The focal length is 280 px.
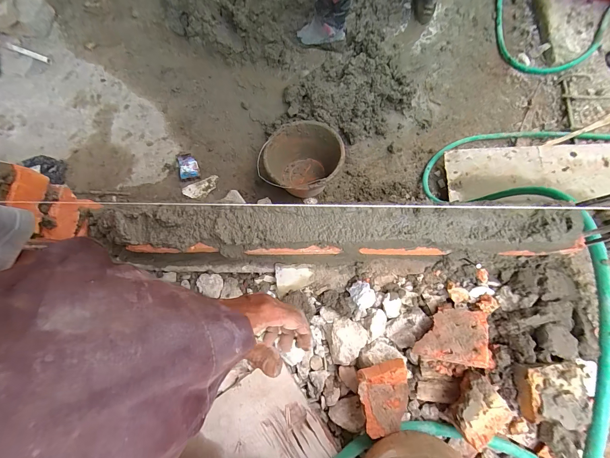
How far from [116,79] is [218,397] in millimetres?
1245

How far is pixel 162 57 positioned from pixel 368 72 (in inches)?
33.56

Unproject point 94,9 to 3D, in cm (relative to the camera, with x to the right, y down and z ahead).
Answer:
(-90.4, -94.3, 119.6)

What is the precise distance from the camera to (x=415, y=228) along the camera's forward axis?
407mm

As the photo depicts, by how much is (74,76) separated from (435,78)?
1424 mm

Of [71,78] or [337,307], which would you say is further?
[71,78]

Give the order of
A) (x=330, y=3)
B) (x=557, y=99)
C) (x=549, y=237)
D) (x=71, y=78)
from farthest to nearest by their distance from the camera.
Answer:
(x=71, y=78) → (x=557, y=99) → (x=330, y=3) → (x=549, y=237)

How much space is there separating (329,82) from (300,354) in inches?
38.51

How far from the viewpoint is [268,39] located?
3.447 feet

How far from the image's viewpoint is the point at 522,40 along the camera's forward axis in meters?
1.06

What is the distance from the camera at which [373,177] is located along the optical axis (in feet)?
3.27

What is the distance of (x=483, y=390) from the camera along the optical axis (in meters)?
0.41

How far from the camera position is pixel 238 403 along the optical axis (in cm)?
43.9

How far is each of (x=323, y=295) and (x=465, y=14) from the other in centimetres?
130.2

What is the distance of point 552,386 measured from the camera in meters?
0.40

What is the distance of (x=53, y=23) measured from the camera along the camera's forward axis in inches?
45.63

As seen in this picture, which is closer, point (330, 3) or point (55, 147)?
point (330, 3)

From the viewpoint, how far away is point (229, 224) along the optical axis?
414 millimetres

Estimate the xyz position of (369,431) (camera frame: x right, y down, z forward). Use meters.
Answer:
(0.092, 0.288, 0.396)

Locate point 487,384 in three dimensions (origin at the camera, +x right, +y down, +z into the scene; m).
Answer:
(0.268, 0.228, 0.411)

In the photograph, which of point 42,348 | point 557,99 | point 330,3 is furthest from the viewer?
point 557,99

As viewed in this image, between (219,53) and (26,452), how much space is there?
131.5 cm
